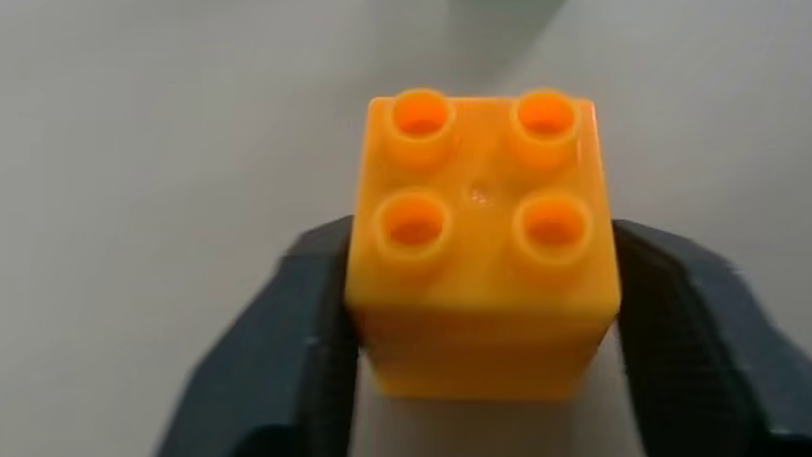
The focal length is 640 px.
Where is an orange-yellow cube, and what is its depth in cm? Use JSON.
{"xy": [483, 293], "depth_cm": 7.6}
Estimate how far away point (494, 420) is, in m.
0.092
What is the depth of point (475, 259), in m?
0.078
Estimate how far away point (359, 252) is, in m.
0.078
